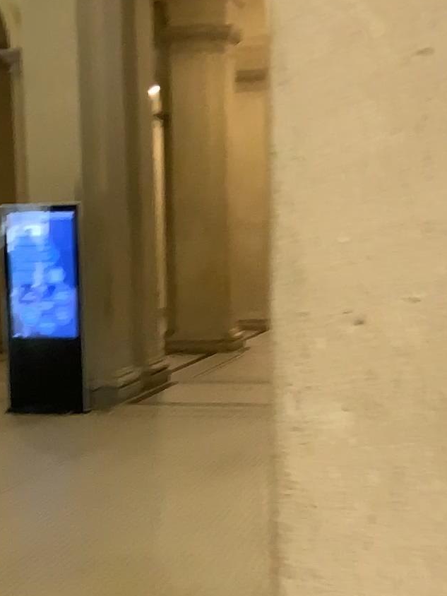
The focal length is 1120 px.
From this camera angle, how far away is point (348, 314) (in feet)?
3.71

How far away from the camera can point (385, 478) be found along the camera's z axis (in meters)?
1.11

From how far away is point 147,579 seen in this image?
4.60 metres

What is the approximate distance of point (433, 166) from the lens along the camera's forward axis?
106 centimetres

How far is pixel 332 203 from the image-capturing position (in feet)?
3.74

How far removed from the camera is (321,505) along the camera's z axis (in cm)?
117
